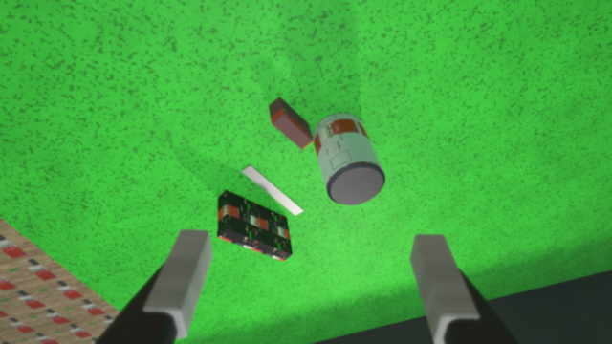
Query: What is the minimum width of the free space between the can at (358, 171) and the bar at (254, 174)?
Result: 93 mm
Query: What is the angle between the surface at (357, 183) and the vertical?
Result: 90 degrees
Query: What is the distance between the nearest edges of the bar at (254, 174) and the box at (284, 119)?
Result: 87 mm
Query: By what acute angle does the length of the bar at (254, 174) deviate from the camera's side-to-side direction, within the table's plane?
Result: 56 degrees
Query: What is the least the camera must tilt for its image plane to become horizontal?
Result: 44 degrees
